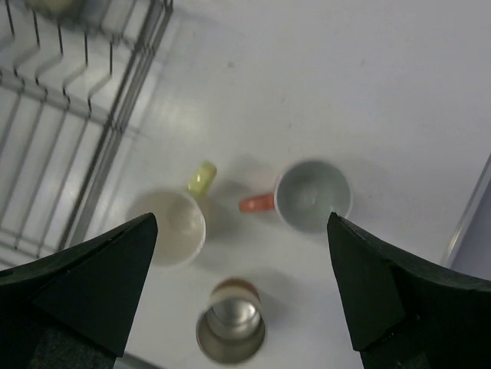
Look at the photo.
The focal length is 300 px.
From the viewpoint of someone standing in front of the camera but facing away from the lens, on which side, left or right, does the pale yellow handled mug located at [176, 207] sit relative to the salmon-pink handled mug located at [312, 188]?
left
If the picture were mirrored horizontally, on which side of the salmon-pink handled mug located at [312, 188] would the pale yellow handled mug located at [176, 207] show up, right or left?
right
